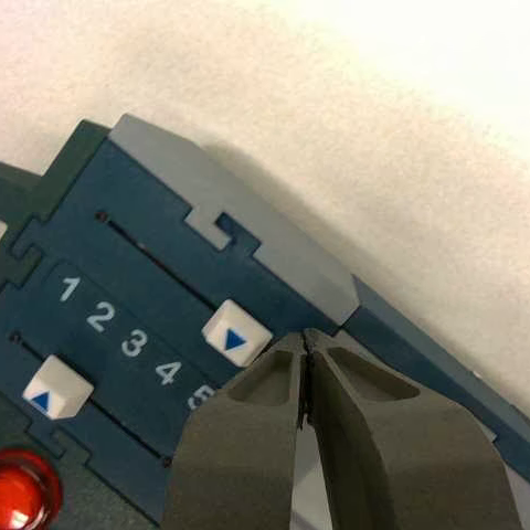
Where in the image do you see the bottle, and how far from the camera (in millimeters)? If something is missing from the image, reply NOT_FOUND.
NOT_FOUND
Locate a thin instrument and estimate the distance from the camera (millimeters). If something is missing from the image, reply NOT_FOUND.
NOT_FOUND
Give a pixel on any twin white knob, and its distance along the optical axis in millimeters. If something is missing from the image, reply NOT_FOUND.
(57,387), 153mm
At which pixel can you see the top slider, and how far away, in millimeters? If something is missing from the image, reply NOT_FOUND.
(236,332), 143mm
